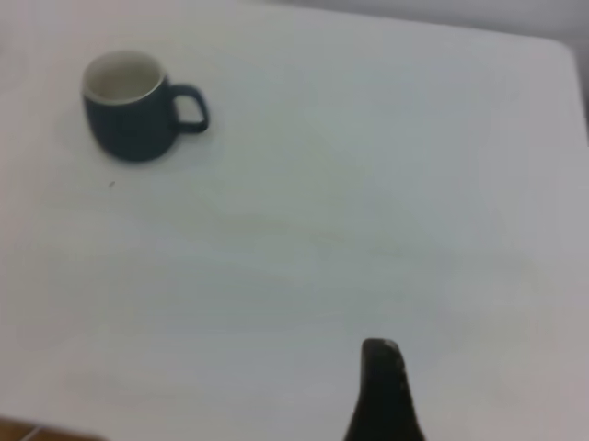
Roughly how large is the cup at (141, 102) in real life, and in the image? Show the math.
Real size ≈ 11.2 cm
Endpoints: (116, 51), (165, 151)
Size in pixels = √((165 - 116)² + (151 - 51)²) = 111 px
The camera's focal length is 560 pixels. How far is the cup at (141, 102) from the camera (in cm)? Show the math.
Distance from the camera = focal length × real size / size in pixels = 560 × 11.2 / 111 = 56.5 cm
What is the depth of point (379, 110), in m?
0.67
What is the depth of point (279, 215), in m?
0.58
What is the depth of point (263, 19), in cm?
75.3
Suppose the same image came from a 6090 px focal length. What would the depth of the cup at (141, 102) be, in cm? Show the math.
Distance from the camera = focal length × real size / size in pixels = 6090 × 11.2 / 111 = 614.5 cm
